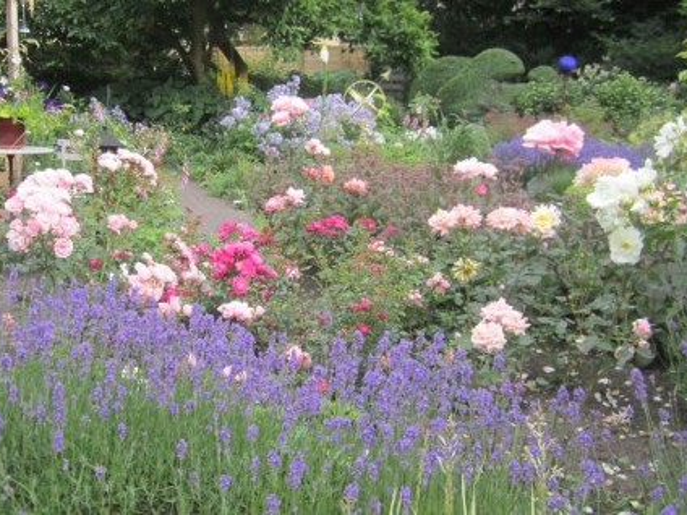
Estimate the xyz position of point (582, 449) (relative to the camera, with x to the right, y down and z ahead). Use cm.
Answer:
(78, 63, 332)

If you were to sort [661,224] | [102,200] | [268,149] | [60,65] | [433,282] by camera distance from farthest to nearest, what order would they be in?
[60,65], [268,149], [102,200], [433,282], [661,224]

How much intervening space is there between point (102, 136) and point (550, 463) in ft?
25.5

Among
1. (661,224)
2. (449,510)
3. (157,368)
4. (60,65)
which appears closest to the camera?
(449,510)

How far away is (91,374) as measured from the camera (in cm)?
296

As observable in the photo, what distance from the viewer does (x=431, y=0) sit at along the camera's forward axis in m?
21.5

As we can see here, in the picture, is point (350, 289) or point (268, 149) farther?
point (268, 149)

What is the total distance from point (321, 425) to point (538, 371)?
1.65 m

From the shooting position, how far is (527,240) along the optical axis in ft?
14.7

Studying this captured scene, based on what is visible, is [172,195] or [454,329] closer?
[454,329]

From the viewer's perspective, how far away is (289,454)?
2627mm

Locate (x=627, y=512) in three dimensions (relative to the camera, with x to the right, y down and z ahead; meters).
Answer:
(0.86, 0.77, 3.06)

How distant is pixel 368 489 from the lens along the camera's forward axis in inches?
100

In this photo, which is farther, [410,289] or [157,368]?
[410,289]

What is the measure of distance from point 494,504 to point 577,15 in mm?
18271

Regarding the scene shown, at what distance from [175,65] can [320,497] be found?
41.4 feet

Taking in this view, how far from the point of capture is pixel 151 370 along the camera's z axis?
2.87 m

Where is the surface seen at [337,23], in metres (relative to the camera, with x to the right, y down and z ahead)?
(-0.08, -3.26, 13.91)

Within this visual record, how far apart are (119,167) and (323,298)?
137cm

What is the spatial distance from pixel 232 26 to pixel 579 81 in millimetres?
5230

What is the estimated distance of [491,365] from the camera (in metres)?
4.15

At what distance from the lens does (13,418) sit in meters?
2.62

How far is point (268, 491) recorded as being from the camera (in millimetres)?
2500
